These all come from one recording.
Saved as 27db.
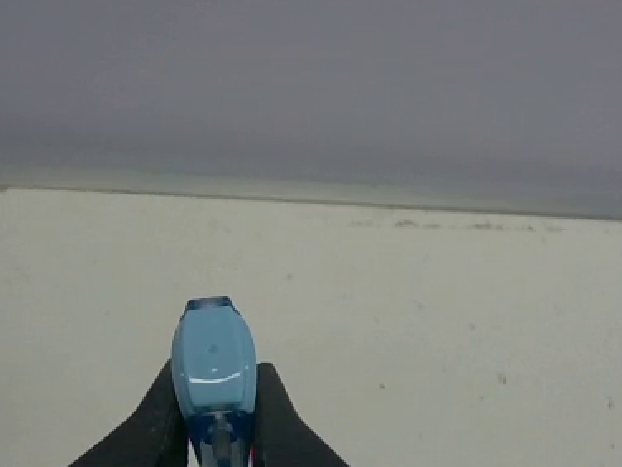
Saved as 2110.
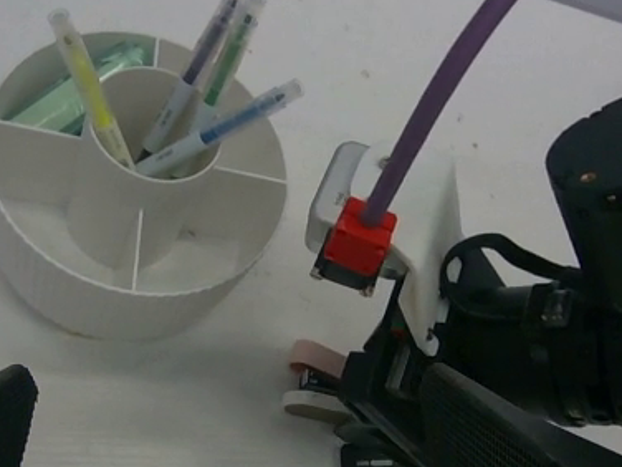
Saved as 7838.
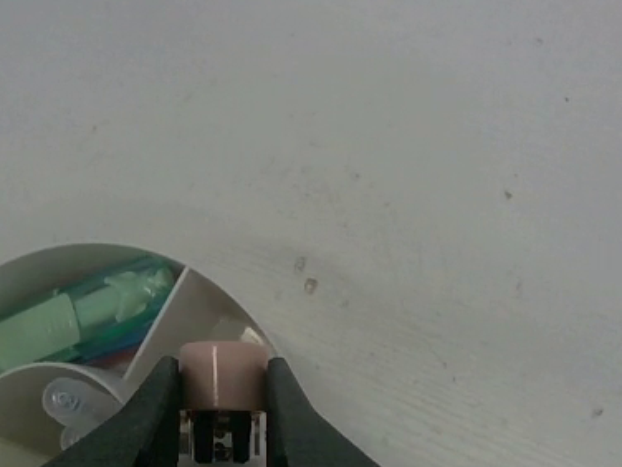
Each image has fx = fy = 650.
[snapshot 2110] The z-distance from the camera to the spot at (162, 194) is two hundred eighty-five millimetres.
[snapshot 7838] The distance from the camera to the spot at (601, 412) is two hundred seventy-seven millimetres.
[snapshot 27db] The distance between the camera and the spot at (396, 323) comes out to four hundred ninety-nine millimetres.
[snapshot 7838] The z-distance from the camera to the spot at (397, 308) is two hundred ninety-four millimetres.
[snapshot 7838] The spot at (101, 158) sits three hundred twenty-four millimetres from the camera.
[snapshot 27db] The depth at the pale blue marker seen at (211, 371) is one hundred eight millimetres.
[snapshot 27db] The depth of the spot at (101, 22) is four hundred twenty-nine millimetres.
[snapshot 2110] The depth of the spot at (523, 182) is five hundred sixty millimetres.
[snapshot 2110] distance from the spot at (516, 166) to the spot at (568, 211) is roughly three hundred seventy-eight millimetres
